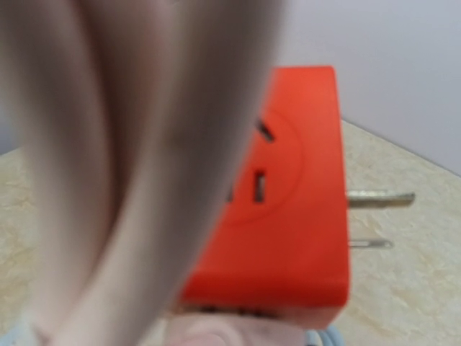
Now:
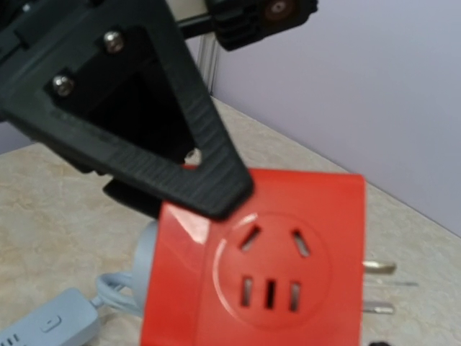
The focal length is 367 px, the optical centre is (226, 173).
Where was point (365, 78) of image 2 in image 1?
[388, 34]
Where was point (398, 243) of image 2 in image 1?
[439, 210]
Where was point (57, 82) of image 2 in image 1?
out of view
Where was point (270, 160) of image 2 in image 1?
hidden
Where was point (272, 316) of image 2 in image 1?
moved
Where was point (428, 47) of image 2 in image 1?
out of view
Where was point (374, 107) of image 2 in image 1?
[401, 64]
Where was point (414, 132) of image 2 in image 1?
[446, 89]
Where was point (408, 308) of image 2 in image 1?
[455, 282]
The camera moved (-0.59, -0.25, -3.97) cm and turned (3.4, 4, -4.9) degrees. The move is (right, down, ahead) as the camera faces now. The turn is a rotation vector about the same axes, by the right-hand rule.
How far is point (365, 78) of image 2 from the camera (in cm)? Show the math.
Match in image 1: (388, 34)
Lens distortion: too large to triangulate
Depth ≈ 58.0 cm
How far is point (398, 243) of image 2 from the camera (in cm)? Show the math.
Match in image 1: (439, 210)
Lens distortion: too large to triangulate
Depth ≈ 50.2 cm
